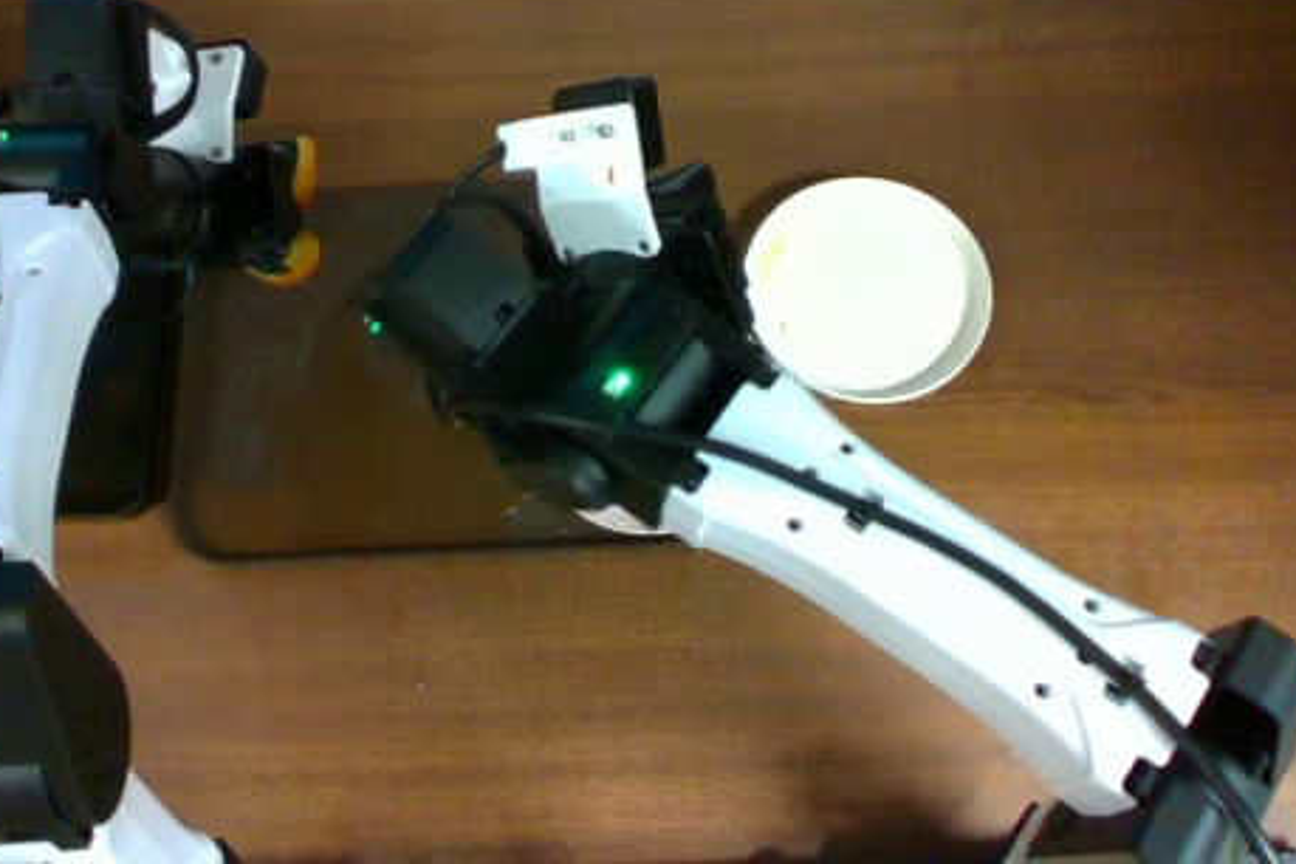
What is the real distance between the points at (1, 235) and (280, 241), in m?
0.208
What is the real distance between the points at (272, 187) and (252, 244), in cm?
3.4
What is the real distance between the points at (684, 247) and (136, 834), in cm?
36.3
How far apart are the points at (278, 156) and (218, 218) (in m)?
0.049
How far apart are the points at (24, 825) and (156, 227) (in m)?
0.309
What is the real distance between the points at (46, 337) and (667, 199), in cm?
27.7
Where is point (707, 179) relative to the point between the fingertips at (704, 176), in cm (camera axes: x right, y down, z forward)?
0.0, 0.3, -1.0
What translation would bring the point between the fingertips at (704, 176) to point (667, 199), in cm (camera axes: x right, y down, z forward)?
-2.5, 2.1, -7.4
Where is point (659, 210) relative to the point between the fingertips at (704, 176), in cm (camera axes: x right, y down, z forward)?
-2.9, 2.7, -8.1
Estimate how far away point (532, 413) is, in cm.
47.4
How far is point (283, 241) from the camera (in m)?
0.729
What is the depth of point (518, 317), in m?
0.510
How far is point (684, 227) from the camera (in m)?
0.576
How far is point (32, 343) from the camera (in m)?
0.505
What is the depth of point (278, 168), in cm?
72.8
